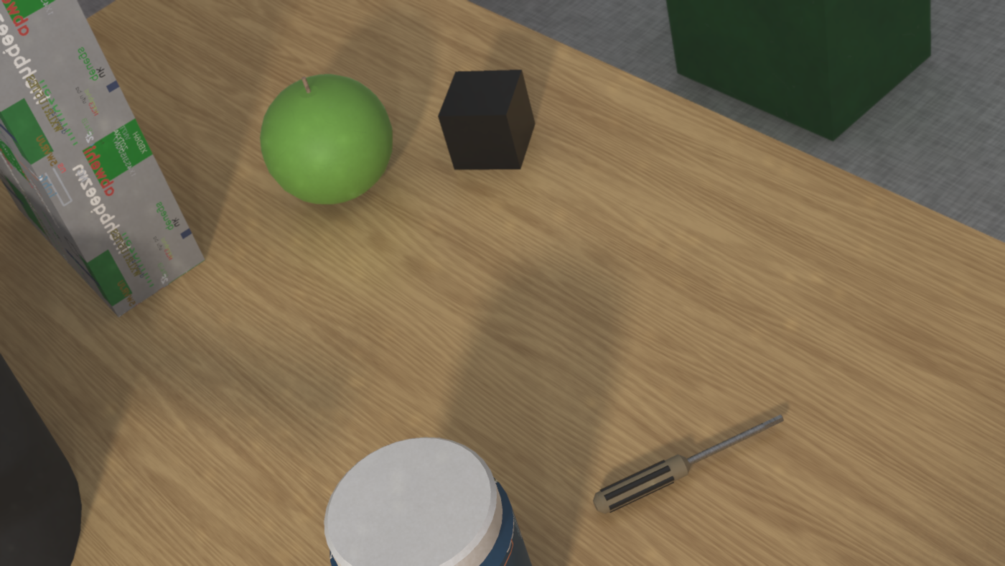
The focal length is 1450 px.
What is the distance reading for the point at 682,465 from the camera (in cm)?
67.7

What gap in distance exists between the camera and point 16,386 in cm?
71.0

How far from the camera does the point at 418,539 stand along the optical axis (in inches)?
22.31

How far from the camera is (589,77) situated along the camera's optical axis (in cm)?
91.8

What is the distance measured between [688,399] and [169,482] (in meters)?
0.271

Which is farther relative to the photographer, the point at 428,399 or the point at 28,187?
the point at 28,187

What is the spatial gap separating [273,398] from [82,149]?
170mm

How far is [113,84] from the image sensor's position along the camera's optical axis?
2.543ft

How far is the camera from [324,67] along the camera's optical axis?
988mm

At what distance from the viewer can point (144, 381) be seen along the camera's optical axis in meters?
0.808

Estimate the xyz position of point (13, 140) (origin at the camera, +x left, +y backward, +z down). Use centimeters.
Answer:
(25.9, -76.7, -7.6)

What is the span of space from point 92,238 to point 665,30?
1.360 metres

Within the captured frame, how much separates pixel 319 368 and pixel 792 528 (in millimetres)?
274

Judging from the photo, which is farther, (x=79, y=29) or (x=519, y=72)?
(x=519, y=72)

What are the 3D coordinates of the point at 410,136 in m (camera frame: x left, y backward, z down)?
(0.058, -0.914, -0.093)

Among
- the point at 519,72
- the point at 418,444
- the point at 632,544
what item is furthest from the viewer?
the point at 519,72

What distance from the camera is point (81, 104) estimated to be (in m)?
0.769
